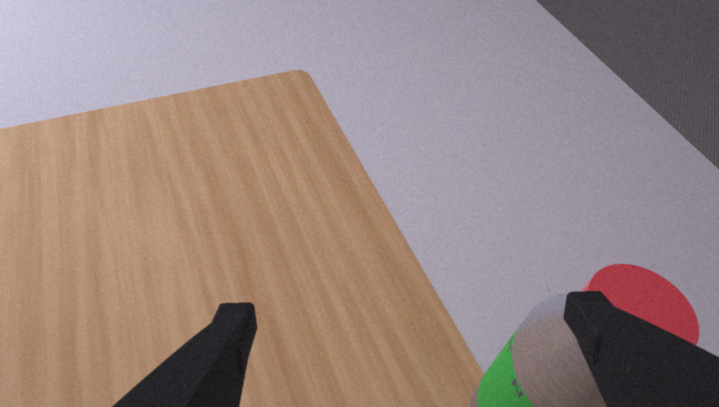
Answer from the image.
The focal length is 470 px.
distance left right from fingers to the bottle? Reply in plain English.
Should be 5.0 centimetres right.

distance left right from fingers to the point at (568, 40)? Reply in plain English.
Should be 18.2 centimetres right.

distance left right from fingers to the point at (155, 64)? Reply in plain English.
Should be 16.7 centimetres left.

distance left right from fingers to the point at (424, 47)? Reply in plain English.
Should be 4.9 centimetres right.

What forward advance puts the fingertips level with the bottle? Reply in plain English.
It's 3.3 centimetres.

How far in front of the tool tip does the point at (155, 64) sit along the gripper's pointing direction, ignoring sideways offset? Reply in plain English.
About 30.2 centimetres, forward only.

Tell me the distance from the camera to the point at (568, 40). Reply in plain English.
42.7 centimetres or so.

In gripper-forward terms, how far away is the point at (424, 47) from the tips? Reply in plain English.
Approximately 34.1 centimetres.

